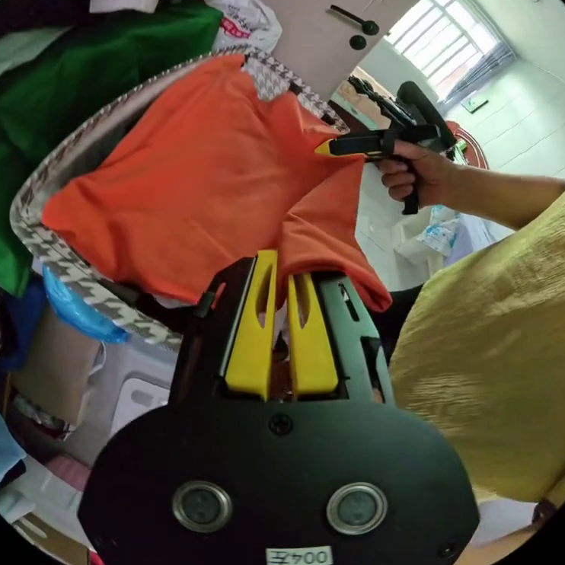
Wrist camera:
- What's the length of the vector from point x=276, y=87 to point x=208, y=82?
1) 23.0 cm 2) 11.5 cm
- 1) 23.0 cm
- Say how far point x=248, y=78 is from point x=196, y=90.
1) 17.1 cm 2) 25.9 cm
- 1) 17.1 cm
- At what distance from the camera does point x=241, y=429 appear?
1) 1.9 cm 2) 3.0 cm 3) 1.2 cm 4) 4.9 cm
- 4) 4.9 cm
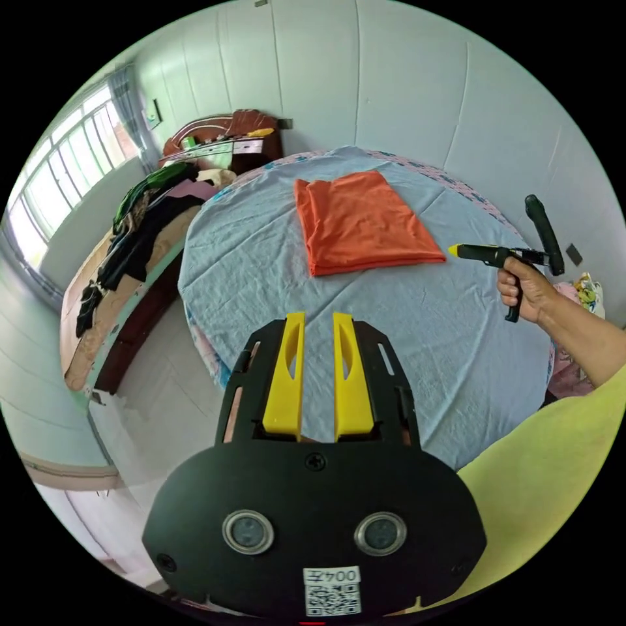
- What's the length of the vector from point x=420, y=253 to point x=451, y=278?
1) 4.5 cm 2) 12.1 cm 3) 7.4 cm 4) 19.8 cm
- 2) 12.1 cm
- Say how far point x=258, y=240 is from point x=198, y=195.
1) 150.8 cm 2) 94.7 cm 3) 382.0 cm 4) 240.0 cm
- 1) 150.8 cm
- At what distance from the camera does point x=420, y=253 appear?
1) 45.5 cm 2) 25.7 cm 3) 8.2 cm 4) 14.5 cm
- 1) 45.5 cm
